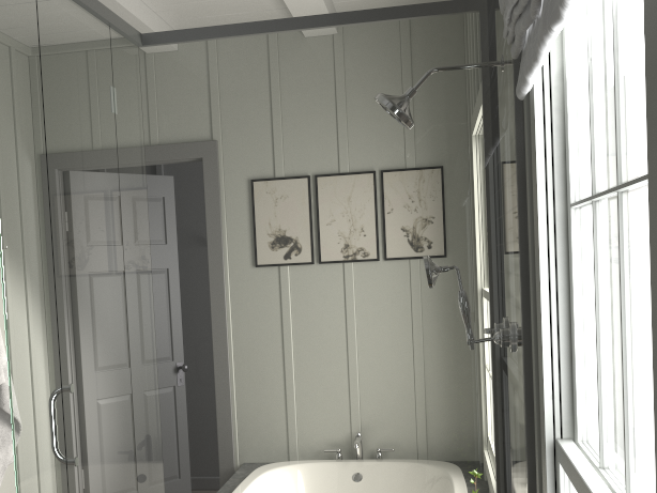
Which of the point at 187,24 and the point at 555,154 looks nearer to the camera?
the point at 555,154

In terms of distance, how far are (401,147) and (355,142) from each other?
0.10m

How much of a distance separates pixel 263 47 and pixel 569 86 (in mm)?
692

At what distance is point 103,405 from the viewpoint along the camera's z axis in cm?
214

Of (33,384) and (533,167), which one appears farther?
(33,384)

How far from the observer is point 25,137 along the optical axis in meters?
2.16

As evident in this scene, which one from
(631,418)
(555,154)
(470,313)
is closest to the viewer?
(631,418)

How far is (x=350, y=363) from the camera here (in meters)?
2.07

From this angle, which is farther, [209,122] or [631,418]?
[209,122]

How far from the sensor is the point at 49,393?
2.15m

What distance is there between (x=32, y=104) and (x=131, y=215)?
0.35m

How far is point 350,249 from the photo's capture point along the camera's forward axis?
81.8 inches

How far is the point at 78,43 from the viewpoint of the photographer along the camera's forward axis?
215 cm

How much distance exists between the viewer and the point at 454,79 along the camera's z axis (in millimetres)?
2059

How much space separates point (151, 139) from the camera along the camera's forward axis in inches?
83.8

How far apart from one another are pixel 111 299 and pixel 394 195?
68 cm

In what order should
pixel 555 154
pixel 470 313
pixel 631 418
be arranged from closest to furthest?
pixel 631 418 → pixel 555 154 → pixel 470 313

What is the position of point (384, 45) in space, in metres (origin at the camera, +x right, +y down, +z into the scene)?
(0.12, -0.42, 2.07)

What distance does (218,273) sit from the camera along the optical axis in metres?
2.11

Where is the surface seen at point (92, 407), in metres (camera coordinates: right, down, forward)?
(-0.55, 0.37, 2.14)

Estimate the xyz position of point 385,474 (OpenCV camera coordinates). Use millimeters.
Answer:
(125, 500, 2064)

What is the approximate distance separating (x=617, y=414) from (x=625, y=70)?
0.47 meters

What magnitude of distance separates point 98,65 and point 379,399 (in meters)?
0.98
